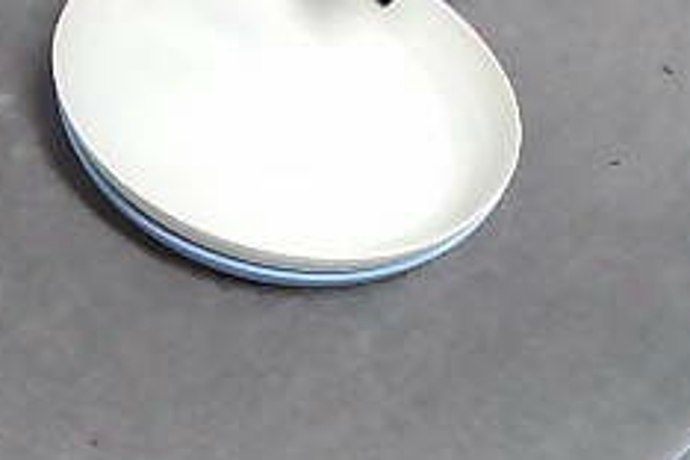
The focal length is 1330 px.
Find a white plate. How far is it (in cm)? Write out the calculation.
Location: (296, 125)
Endpoints: (53, 41), (514, 164)
Apparent span = sqrt((514 - 53)^2 + (164 - 41)^2) = 477 px
Real span ≈ 20.1 cm
Distance from the camera = focal length * real span / apparent span = 1330 * 20.1 / 477 = 56.0 cm
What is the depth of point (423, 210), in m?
0.556
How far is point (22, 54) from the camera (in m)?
0.595
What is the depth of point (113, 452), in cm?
48.3
